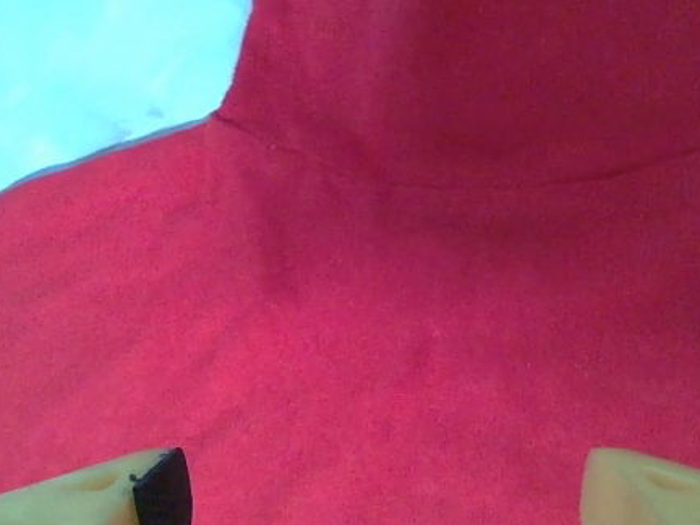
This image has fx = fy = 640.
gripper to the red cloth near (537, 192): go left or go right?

right

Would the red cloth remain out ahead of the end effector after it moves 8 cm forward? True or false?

false

